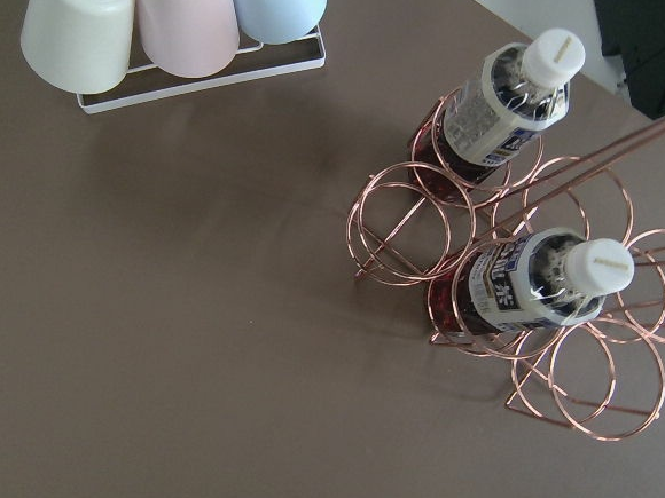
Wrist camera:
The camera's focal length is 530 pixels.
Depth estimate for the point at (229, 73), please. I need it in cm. 49.5cm
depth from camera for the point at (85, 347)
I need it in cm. 44.9cm
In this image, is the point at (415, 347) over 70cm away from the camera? no
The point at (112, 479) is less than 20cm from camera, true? no
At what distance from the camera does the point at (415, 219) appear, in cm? 50.1cm
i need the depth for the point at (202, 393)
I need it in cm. 45.5cm
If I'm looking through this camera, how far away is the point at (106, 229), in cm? 46.6cm
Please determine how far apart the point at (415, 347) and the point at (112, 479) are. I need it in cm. 27.8cm
